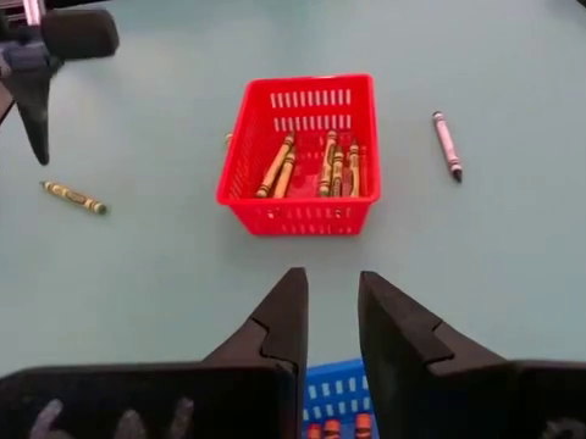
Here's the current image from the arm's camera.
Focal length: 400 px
1. The spot at pixel (47,32) — depth? Reply in plain English.
The spot at pixel (47,32) lies at roughly 24.6 centimetres from the camera.
2. The spot at pixel (237,131) — depth? Reply in plain English.
The spot at pixel (237,131) lies at roughly 32.1 centimetres from the camera.
3. The spot at pixel (252,251) — depth? Reply in plain English.
The spot at pixel (252,251) lies at roughly 31.5 centimetres from the camera.
